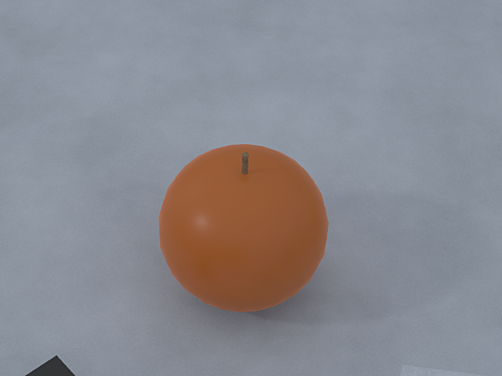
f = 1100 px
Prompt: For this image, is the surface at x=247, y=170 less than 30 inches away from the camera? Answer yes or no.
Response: Yes

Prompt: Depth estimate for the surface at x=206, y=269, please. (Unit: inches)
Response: Approx. 17.0 inches

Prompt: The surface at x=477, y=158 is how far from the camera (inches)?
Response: Approx. 21.2 inches

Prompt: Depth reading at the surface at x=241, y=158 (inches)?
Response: Approx. 17.5 inches

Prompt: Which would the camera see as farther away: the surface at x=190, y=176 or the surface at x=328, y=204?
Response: The surface at x=328, y=204

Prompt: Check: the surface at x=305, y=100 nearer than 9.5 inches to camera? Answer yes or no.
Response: No

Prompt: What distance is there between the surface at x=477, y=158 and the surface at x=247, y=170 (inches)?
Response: Approx. 6.1 inches

